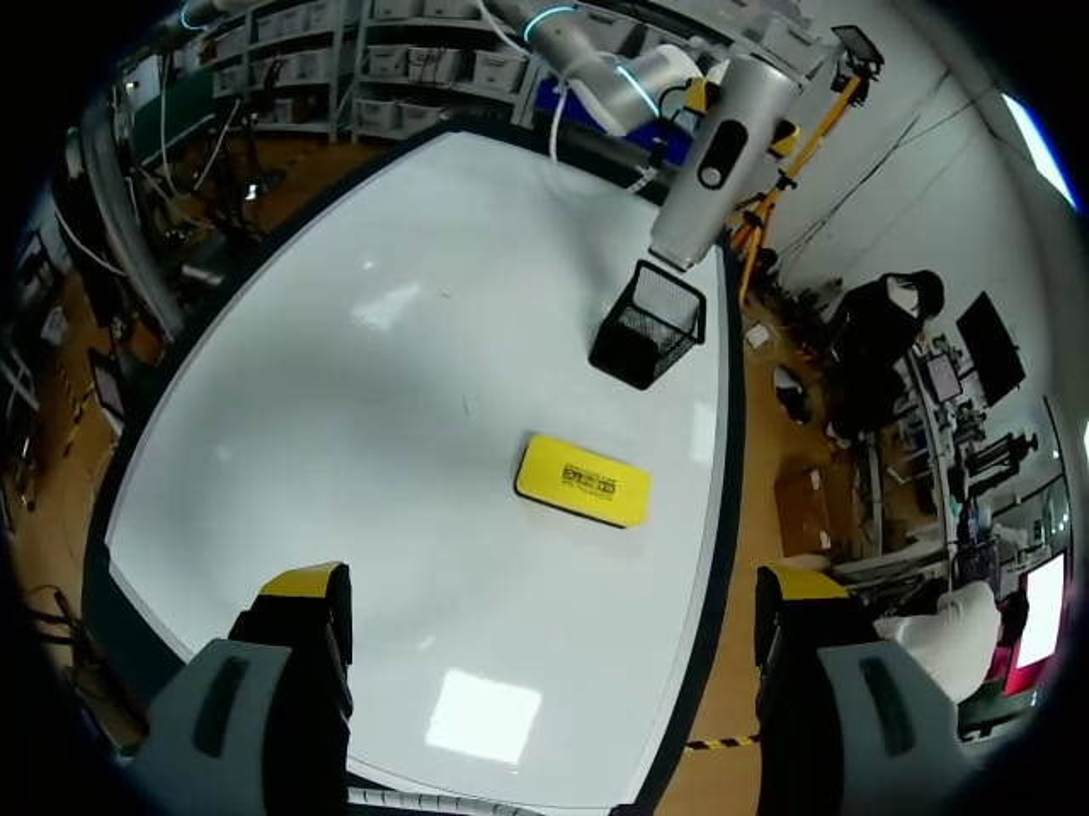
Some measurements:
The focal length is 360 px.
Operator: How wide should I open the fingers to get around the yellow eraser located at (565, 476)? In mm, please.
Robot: approximately 50 mm
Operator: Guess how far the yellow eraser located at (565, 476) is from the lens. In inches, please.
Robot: approximately 11.1 in
